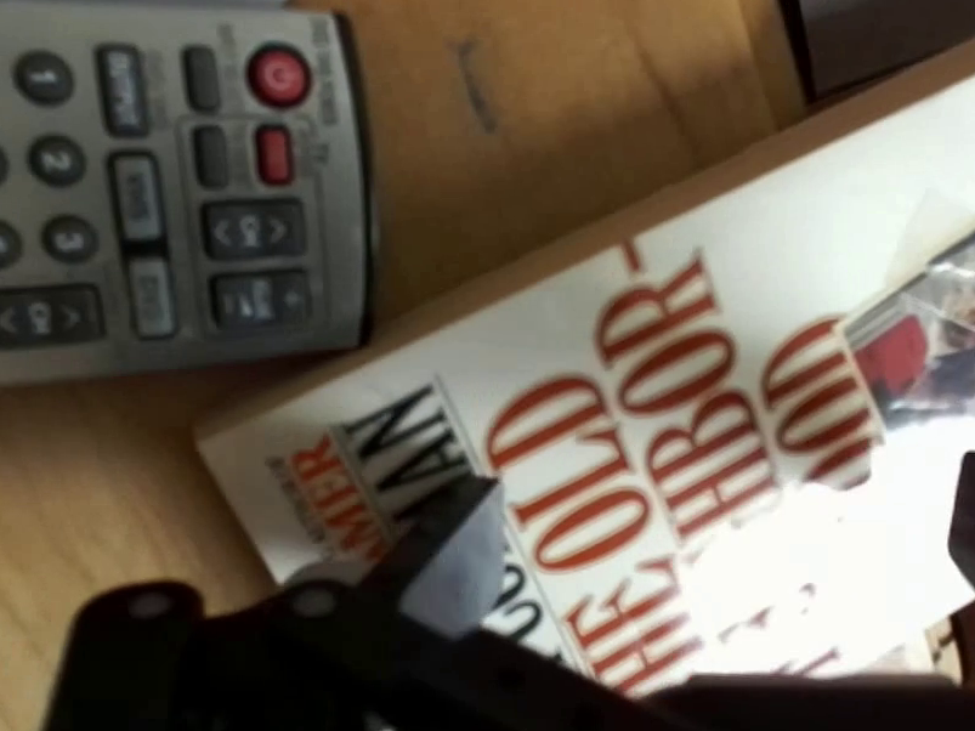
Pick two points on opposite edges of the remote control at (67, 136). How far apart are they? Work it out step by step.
Actual size ~ 5.0 cm
Opposite edges: (67, 3), (67, 377)
Apparent size = 377 - 3 = 374 px
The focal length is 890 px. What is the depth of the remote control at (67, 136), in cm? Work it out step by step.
Distance = focal length * actual size / apparent size = 890 * 5.0 / 374 = 11.9 cm
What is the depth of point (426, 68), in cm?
14.5
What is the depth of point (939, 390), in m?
0.169
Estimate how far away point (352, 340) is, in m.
0.141
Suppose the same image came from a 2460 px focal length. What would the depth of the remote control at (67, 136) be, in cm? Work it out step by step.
Distance = focal length * actual size / apparent size = 2460 * 5.0 / 374 = 32.9 cm
